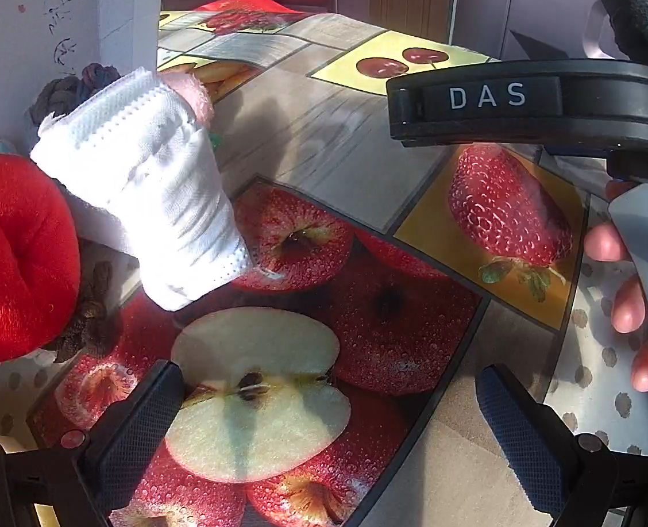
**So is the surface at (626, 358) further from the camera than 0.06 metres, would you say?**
Yes

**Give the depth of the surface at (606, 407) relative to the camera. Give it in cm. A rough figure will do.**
9

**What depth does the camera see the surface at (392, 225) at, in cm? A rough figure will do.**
15

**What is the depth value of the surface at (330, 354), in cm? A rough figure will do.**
12

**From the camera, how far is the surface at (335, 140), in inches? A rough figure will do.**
7

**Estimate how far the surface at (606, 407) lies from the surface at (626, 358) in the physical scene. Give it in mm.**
26

